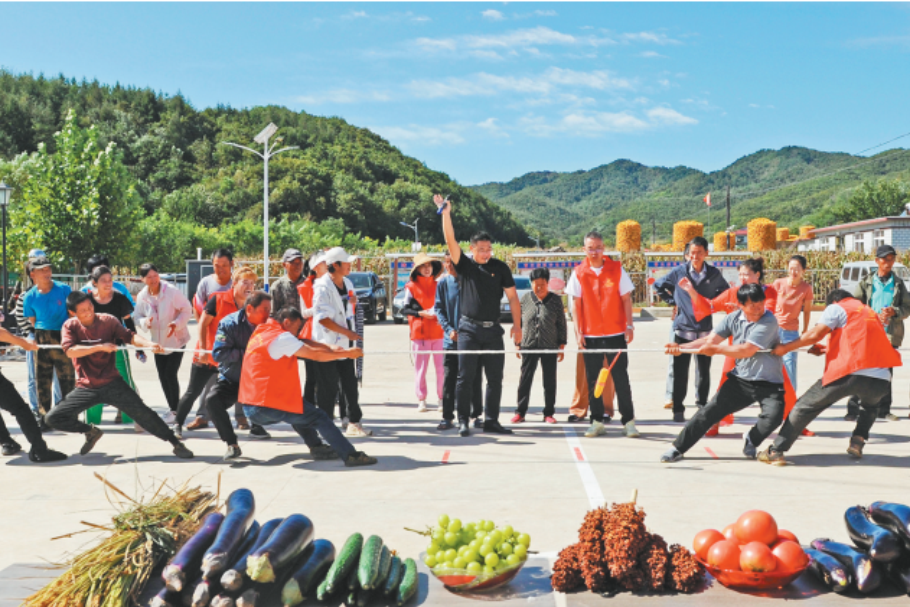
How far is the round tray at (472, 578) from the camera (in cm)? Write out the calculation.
Edge pixels: (431, 572), (525, 563)
True span ≈ 32.0 cm
Apparent span = √((525 − 431)² + (572 − 563)²) = 94 px
Focal length ≈ 970 px
Depth = focal length × true span ÷ apparent span = 970 × 32.0 ÷ 94 = 330.2 cm
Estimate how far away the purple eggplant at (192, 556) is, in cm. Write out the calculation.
Edge pixels: (223, 516), (166, 586)
True span ≈ 30.0 cm
Apparent span = √((223 − 166)² + (586 − 516)²) = 90 px
Depth = focal length × true span ÷ apparent span = 970 × 30.0 ÷ 90 = 323.3 cm
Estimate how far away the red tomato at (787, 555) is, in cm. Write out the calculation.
Edge pixels: (774, 555), (807, 555)
True span ≈ 11.3 cm
Apparent span = 807 − 774 = 33 px
Depth = focal length × true span ÷ apparent span = 970 × 11.3 ÷ 33 = 332.2 cm
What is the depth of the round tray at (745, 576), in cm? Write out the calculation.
Edge pixels: (696, 558), (806, 569)
True span ≈ 37.5 cm
Apparent span = √((806 − 696)² + (569 − 558)²) = 111 px
Depth = focal length × true span ÷ apparent span = 970 × 37.5 ÷ 111 = 327.7 cm
